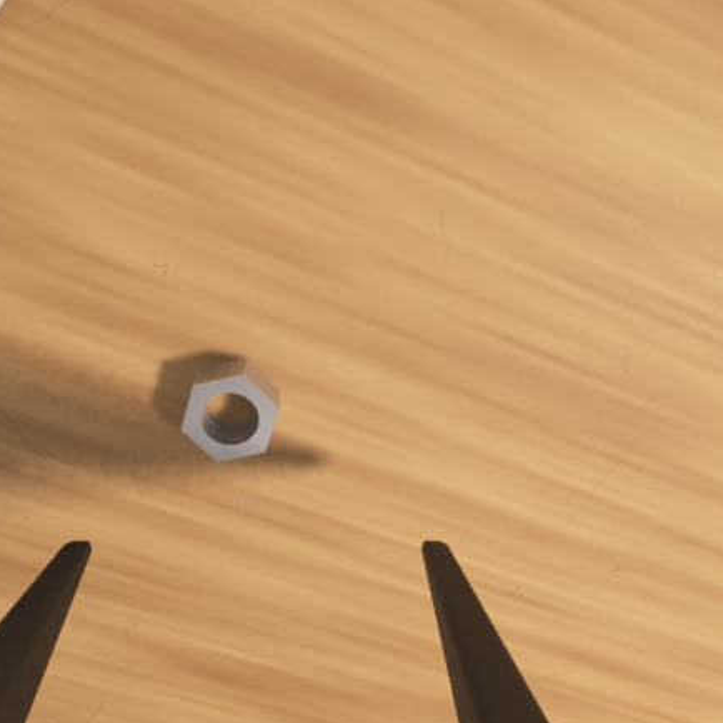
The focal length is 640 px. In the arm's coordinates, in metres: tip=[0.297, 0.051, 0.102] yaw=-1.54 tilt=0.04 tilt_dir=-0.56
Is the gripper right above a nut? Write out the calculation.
Nut: at (227, 433)
Going straight down, the gripper lands at: (261, 475)
Offset right in the picture ≈ -0.008 m
Offset up in the picture ≈ 0.014 m
Picture right, in the arm's axes = (cos(yaw), sin(yaw)) = (cos(-1.54), sin(-1.54)) = (0.031, -1.000)
Picture up, in the arm's axes = (-sin(yaw), cos(yaw)) = (1.000, 0.031)
Move = offset right * picture right + offset up * picture up = -0.008 * (0.031, -1.000) + 0.014 * (1.000, 0.031) = (0.014, 0.008) m
Goal = tip + move = (0.297, 0.051) + (0.014, 0.008) = (0.311, 0.059) m
Length of the move = sqrt(0.014^2 + 0.008^2) = 0.016 m
Lined up (within 0.02 m)? 0.016 < 0.02, so yes
